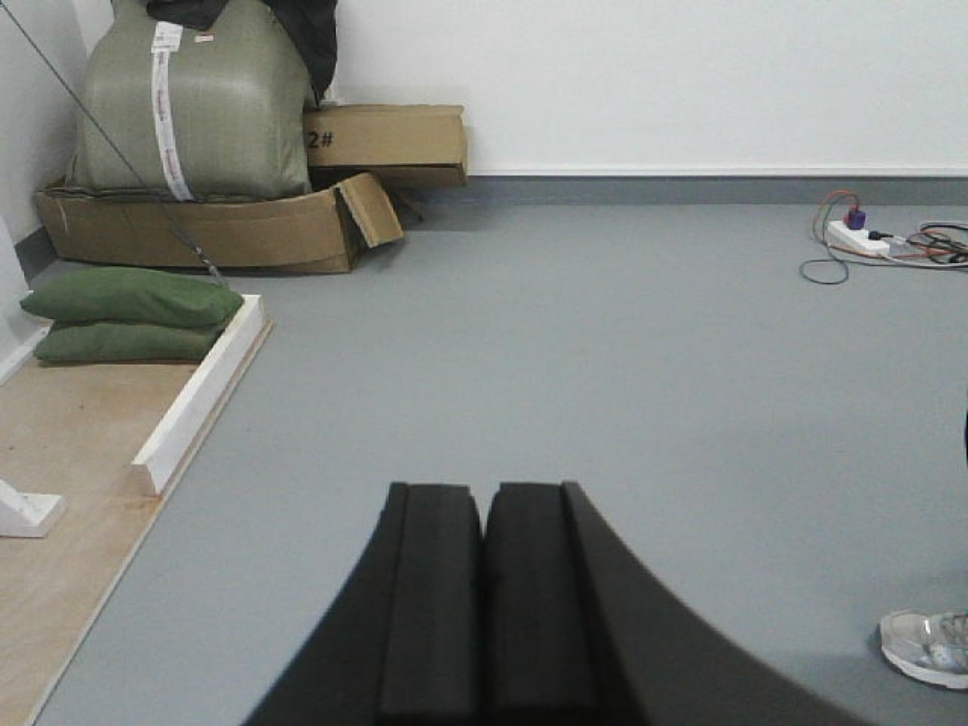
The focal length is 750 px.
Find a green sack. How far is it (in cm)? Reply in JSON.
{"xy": [96, 294], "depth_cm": 175.9}
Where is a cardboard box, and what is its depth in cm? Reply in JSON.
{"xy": [409, 144], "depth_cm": 229.5}
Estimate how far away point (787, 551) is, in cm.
129.2
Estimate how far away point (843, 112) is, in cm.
243.4
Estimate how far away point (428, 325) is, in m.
1.966
